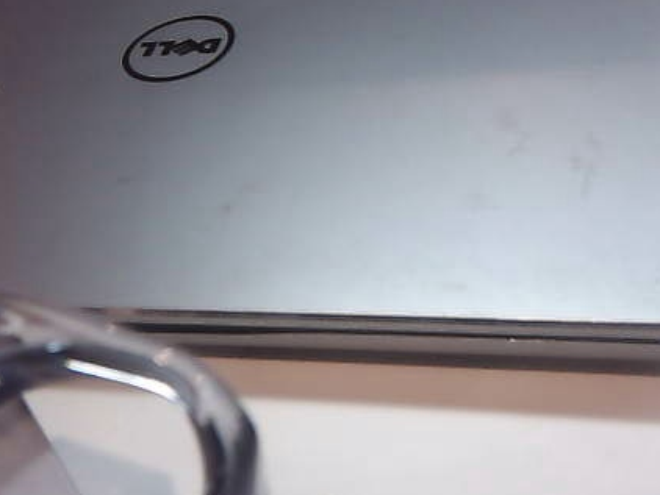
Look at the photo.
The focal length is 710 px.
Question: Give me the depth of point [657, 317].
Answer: 14.4 centimeters

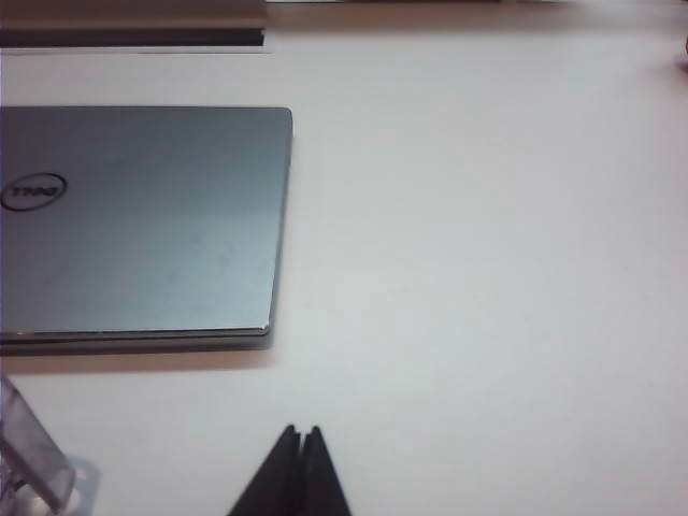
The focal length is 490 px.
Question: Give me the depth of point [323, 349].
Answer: 26.2 centimeters

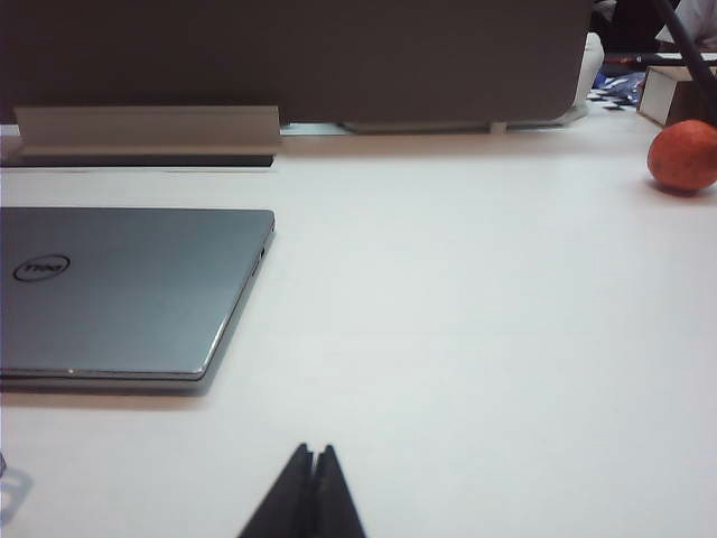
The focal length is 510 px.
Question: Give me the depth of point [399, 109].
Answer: 72.3 centimeters

